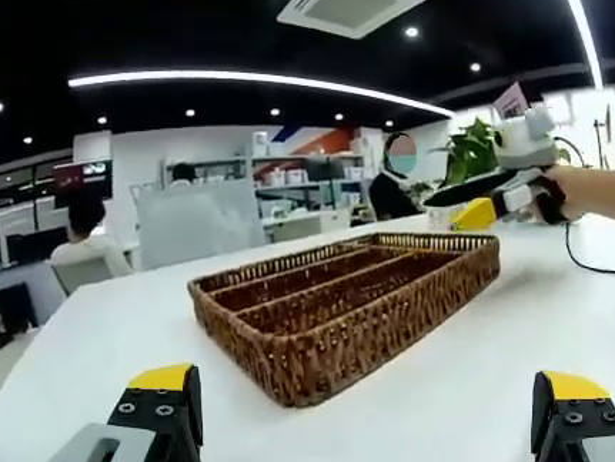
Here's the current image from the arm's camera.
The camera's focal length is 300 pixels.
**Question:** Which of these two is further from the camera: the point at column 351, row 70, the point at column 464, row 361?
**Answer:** the point at column 351, row 70

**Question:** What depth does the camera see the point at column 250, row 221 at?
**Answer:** ~1.103m

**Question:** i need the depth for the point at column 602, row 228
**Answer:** ~0.459m

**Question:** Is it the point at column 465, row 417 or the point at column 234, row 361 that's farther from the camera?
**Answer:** the point at column 234, row 361

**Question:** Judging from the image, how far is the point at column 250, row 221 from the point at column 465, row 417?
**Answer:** ~1.028m

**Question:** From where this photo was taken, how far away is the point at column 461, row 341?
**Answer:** ~0.215m

